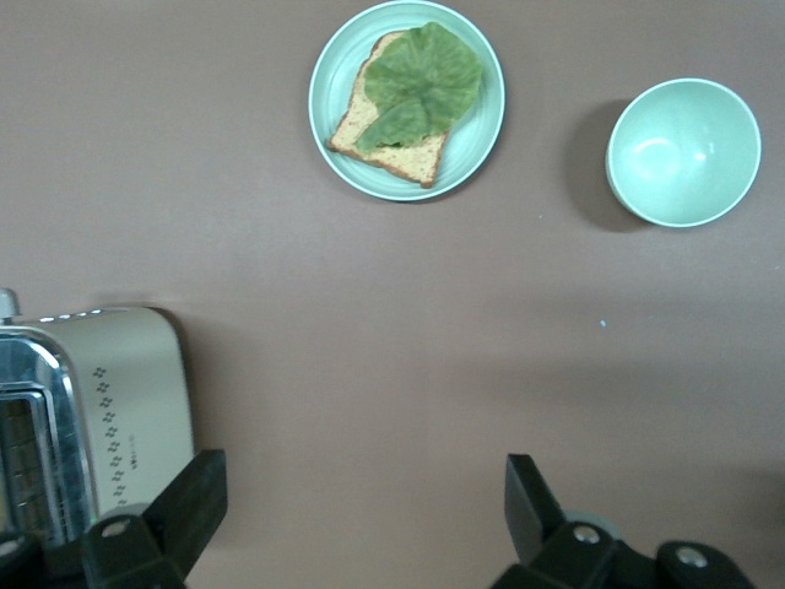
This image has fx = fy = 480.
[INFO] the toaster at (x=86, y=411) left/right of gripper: Left
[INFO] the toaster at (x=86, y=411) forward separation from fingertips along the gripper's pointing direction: 21.6cm
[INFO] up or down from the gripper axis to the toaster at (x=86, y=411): Down
